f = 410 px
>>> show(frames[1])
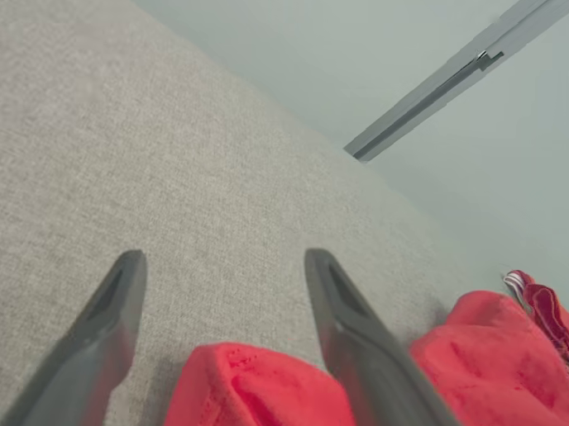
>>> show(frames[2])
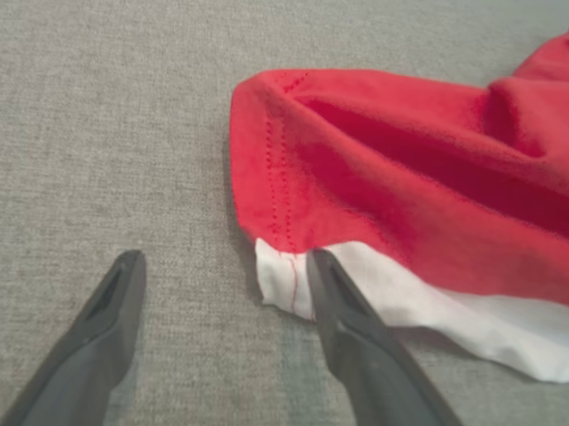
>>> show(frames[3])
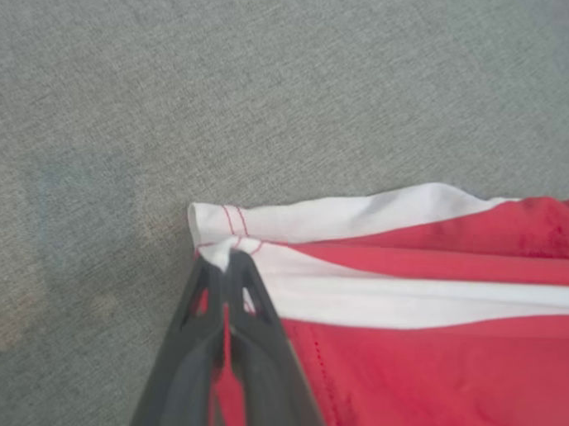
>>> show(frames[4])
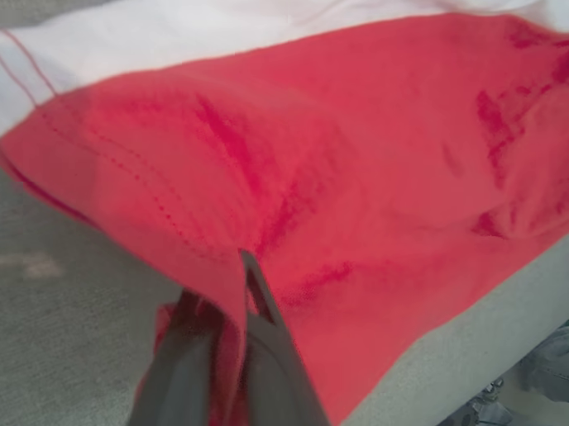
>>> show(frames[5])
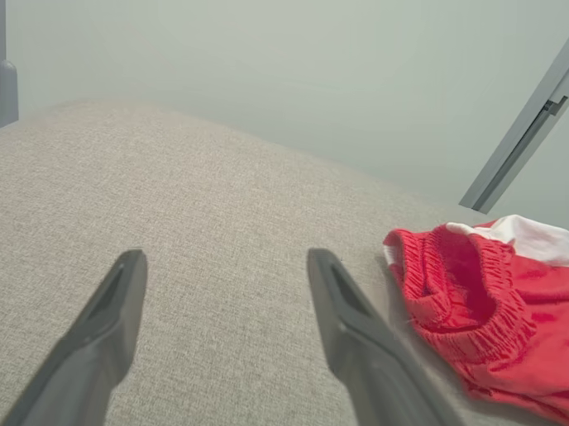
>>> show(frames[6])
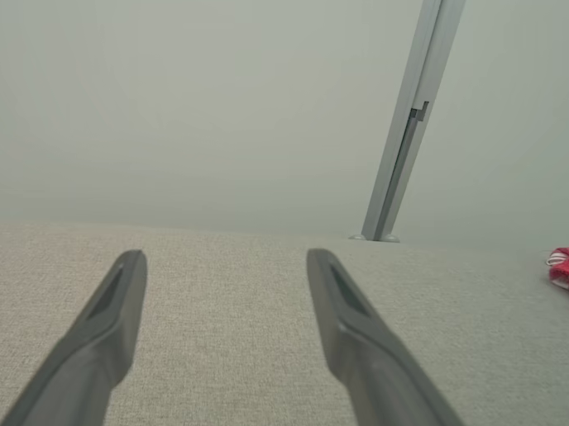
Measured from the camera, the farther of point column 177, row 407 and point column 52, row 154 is point column 52, row 154.
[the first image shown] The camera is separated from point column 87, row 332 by 7 centimeters.
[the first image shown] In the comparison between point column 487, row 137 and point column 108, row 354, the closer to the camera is point column 108, row 354.
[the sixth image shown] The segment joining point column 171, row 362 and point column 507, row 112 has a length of 76 centimeters.
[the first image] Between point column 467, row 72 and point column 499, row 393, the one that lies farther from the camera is point column 467, row 72.
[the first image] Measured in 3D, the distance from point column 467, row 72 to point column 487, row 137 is 14 centimeters.
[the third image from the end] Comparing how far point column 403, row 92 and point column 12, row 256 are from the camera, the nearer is point column 12, row 256.
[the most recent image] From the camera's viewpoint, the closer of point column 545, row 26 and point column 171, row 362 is point column 171, row 362.
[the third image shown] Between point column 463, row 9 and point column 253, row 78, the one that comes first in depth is point column 253, row 78.
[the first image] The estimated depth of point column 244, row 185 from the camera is 25 centimeters.
